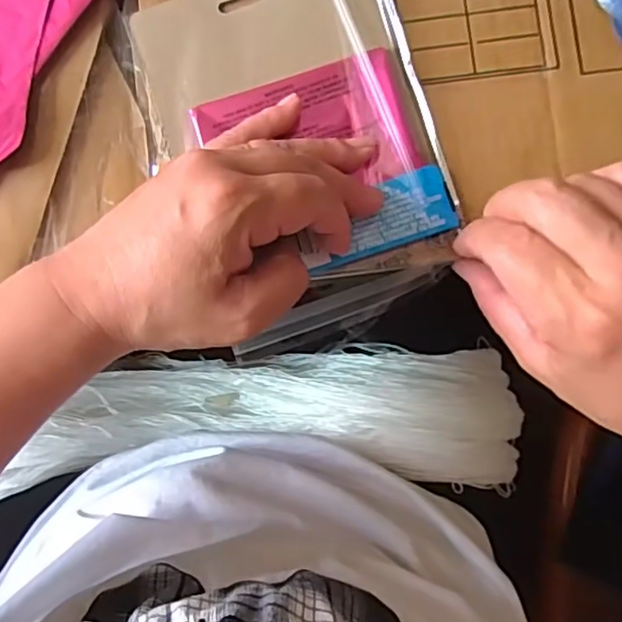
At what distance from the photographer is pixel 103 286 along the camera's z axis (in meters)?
0.227

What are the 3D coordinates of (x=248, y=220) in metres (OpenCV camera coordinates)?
(-0.026, -0.033, 0.226)

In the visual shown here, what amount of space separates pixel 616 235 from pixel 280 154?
4.80 inches

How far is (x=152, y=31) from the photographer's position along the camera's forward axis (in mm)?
297

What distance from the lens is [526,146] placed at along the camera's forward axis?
1.023 ft

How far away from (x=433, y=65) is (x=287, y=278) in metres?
0.136

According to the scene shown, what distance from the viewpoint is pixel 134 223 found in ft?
0.760

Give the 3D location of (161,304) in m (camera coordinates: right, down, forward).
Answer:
(-0.059, -0.003, 0.228)

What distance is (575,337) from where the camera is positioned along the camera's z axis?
0.238 m

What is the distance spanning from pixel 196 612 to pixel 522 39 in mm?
294

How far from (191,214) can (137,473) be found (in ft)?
0.741

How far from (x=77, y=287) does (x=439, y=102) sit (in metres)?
0.190

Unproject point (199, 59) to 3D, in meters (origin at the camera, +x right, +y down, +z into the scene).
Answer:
(-0.057, -0.122, 0.296)

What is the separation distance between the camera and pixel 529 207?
254mm

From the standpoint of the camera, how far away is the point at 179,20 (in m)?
0.298

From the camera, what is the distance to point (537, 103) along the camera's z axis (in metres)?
0.315

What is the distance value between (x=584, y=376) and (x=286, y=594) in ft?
0.467

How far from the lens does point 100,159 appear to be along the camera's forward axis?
0.288 m

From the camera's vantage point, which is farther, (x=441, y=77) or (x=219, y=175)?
(x=441, y=77)
